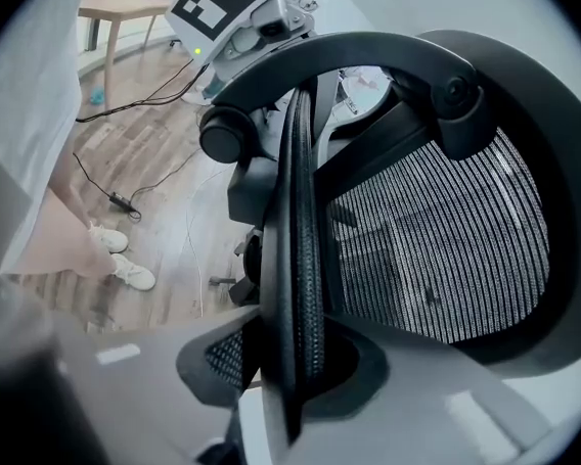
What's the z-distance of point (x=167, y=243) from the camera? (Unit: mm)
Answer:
Point (x=167, y=243) sits about 770mm away.
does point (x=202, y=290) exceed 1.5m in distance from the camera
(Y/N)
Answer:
N
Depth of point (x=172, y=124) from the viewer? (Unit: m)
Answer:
Roughly 0.937m from the viewpoint.
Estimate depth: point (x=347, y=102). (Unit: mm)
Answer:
I'd estimate 2192mm.
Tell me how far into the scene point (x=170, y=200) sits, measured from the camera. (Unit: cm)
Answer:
It's roughly 83.8cm from the lens.
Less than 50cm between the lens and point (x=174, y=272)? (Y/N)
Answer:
N
